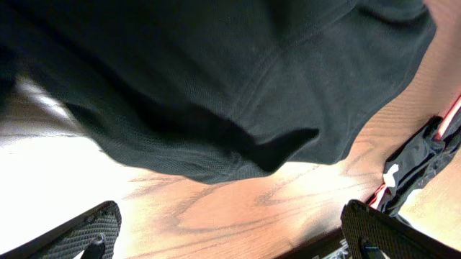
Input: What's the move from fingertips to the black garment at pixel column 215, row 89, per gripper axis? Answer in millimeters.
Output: 8 to the left, then 37 up, then 48 forward
